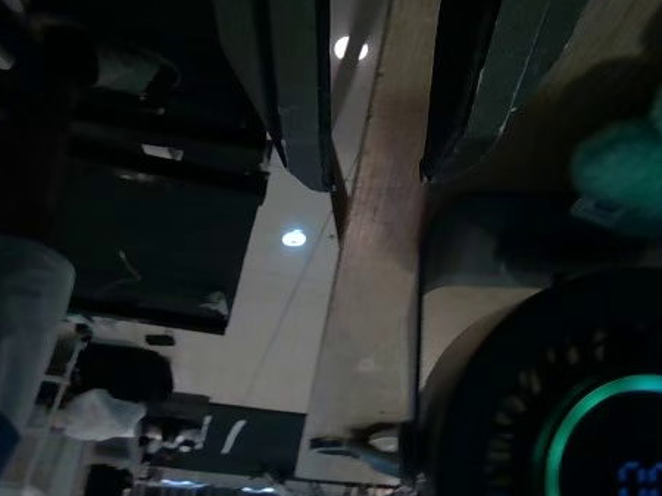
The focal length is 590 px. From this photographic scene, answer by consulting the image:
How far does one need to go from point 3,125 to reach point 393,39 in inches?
37.64

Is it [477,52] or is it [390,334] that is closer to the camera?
[477,52]

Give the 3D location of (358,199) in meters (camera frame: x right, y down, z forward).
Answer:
(0.011, -0.021, 0.249)

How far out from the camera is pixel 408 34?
16.8 centimetres

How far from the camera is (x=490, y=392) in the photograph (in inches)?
6.77

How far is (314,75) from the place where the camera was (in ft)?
0.256

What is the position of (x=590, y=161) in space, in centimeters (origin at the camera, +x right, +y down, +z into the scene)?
(8.1, -2.7, 18.5)

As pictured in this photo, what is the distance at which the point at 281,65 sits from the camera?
76 millimetres

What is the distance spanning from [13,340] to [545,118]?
0.748 m

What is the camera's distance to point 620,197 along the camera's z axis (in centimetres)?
18.2

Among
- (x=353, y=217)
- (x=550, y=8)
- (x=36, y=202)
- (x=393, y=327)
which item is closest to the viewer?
(x=550, y=8)

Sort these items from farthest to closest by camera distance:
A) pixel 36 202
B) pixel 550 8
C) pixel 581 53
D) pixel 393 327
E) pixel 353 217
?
pixel 36 202
pixel 393 327
pixel 353 217
pixel 581 53
pixel 550 8

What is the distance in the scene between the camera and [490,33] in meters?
0.070

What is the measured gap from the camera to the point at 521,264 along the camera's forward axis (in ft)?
0.872

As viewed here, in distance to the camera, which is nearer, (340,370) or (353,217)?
(353,217)

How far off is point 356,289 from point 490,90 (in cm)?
24.4

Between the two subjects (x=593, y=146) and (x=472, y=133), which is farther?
(x=593, y=146)

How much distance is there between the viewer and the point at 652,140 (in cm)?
17.3

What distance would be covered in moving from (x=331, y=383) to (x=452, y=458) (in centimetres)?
30.9

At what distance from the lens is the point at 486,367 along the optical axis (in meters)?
0.174

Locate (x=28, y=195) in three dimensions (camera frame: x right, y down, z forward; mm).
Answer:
(-458, -81, 892)
